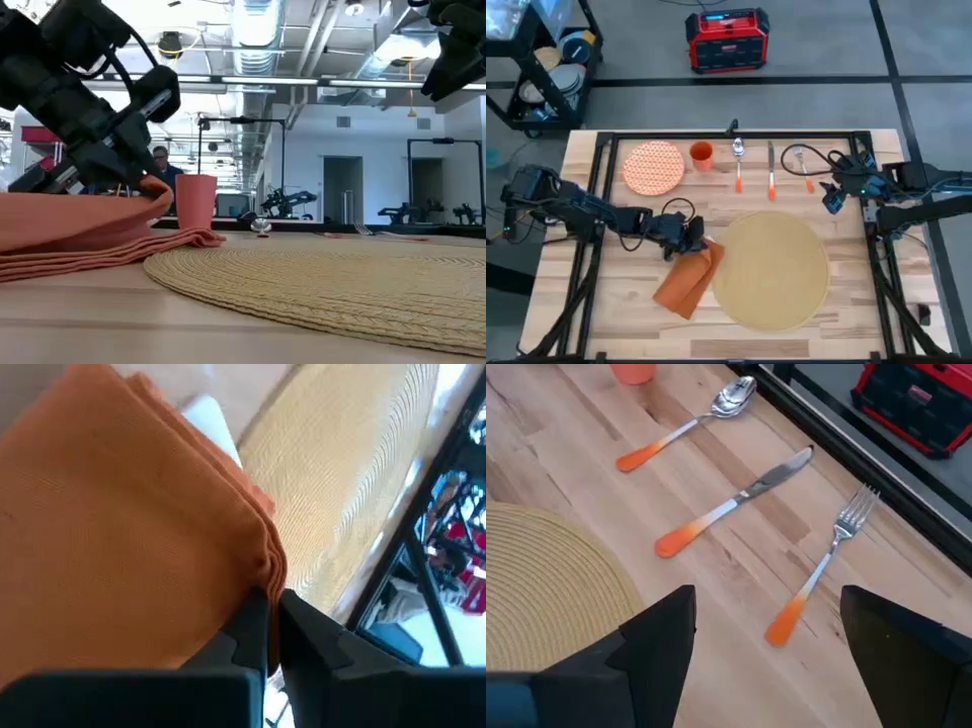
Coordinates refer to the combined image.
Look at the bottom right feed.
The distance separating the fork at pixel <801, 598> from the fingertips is 9.2 in.
